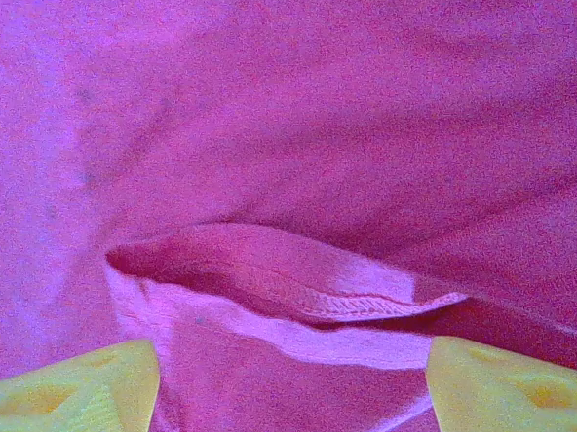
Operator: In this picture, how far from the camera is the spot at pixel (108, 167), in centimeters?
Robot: 14.8
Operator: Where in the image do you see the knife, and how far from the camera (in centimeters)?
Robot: Not in view
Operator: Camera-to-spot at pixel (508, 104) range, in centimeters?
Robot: 9.9
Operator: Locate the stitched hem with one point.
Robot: (348, 301)
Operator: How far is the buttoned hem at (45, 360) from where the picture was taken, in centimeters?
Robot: Buttoned hem not visible
